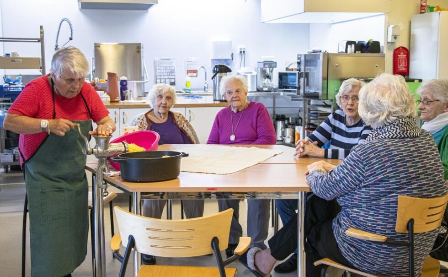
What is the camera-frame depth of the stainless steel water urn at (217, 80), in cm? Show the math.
Edge pixels: (223, 64), (214, 100)
Actual size across the line of sight ≈ 38.3 cm
Size in the image = √((223 - 214)² + (100 - 64)²) = 37 px
Focal length ≈ 490 px
Distance = focal length × actual size / size in the image = 490 × 38.3 / 37 = 507.2 cm
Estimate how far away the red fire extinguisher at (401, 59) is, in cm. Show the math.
Edge pixels: (401, 46), (401, 75)
Actual size across the line of sight ≈ 33.3 cm
Size in the image = 75 - 46 = 29 px
Distance = focal length × actual size / size in the image = 490 × 33.3 / 29 = 562.7 cm
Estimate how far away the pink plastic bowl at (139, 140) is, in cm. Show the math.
Edge pixels: (109, 161), (159, 134)
Actual size across the line of sight ≈ 34.2 cm
Size in the image = √((159 - 109)² + (161 - 134)²) = 57 px
Distance = focal length × actual size / size in the image = 490 × 34.2 / 57 = 294.0 cm
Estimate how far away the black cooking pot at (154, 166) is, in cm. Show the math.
Edge pixels: (111, 159), (188, 156)
Actual size across the line of sight ≈ 33.9 cm
Size in the image = √((188 - 111)² + (159 - 156)²) = 77 px
Distance = focal length × actual size / size in the image = 490 × 33.9 / 77 = 215.7 cm
